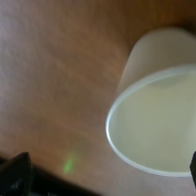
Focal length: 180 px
[request] What's nearer the camera in this picture, the spot at pixel (58, 105) or the cup seen at (189, 125)?
[reply] The cup seen at (189, 125)
[request] Is the spot at pixel (140, 175) nearer to the point the photo was taken from than the spot at pixel (23, 177)?
[reply] Nope
[request] i need the depth for the spot at pixel (60, 32)
[reply] Approximately 15.1 cm
[request] Between the cup seen at (189, 125) and the spot at pixel (152, 149), what's the distance?
[reply] Approximately 3.4 cm
